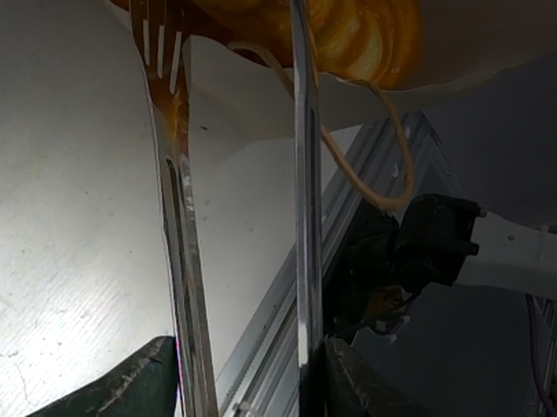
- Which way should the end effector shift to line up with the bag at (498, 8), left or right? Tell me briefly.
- Right!
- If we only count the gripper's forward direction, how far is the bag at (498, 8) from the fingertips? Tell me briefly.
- 30.1cm from the fingertips.
